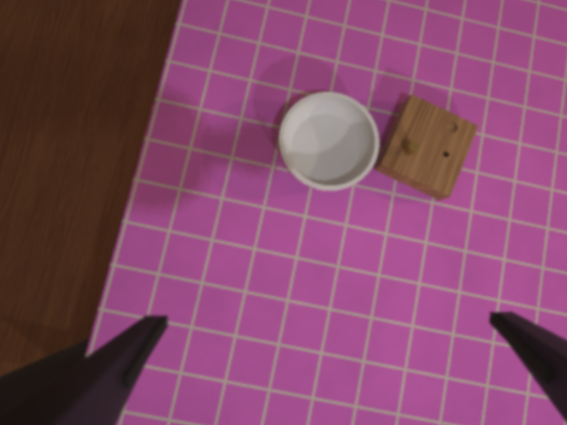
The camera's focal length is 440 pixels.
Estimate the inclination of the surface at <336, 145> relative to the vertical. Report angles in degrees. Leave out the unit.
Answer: 90
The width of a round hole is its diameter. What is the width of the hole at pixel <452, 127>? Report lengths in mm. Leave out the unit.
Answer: 12
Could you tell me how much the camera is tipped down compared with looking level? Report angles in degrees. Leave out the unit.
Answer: 83
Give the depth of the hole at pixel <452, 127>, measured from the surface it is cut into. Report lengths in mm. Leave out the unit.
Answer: 4
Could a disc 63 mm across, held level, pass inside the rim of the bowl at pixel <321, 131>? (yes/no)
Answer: yes
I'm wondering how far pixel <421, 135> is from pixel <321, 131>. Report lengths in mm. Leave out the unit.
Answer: 103
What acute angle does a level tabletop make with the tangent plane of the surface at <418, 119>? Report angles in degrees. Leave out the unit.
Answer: 0
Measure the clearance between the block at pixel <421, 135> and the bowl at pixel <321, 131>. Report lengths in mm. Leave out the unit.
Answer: 8
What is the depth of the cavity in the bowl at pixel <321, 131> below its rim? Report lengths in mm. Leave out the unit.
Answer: 26
